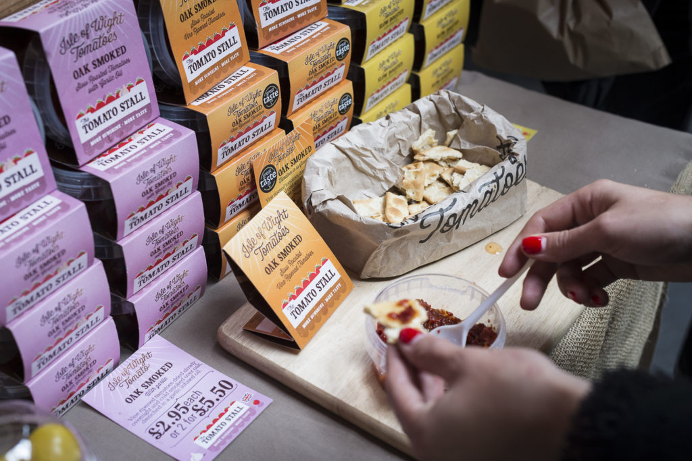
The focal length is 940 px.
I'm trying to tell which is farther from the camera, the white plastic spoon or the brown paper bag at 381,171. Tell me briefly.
The brown paper bag, I'd say.
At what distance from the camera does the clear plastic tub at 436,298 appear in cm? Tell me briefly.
Looks like 85.1 centimeters.
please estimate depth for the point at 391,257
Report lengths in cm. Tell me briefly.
Maybe 85.8 centimeters.
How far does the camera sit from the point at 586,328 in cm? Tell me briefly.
Somewhere near 85.9 centimeters.
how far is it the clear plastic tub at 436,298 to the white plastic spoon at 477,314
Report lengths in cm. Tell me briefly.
Roughly 9.6 centimeters.
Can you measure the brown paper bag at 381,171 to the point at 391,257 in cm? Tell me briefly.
11.4 centimeters
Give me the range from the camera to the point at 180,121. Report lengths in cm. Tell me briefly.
About 77.7 centimeters.
